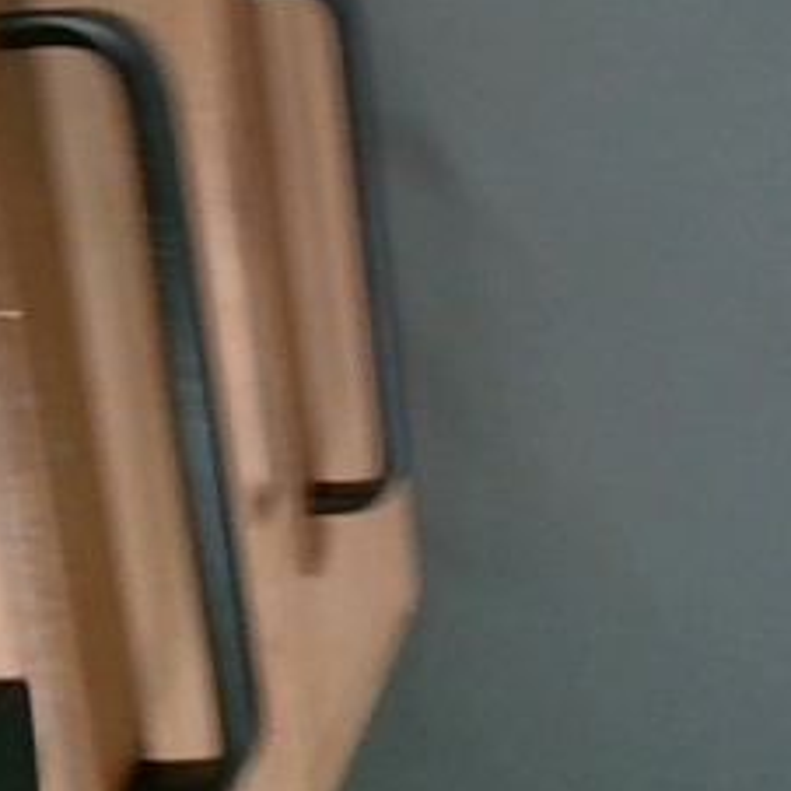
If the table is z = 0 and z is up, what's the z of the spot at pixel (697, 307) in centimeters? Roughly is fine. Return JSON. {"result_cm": 0}
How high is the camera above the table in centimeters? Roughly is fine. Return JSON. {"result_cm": 52}
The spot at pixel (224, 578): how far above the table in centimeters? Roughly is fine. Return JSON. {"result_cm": 28}
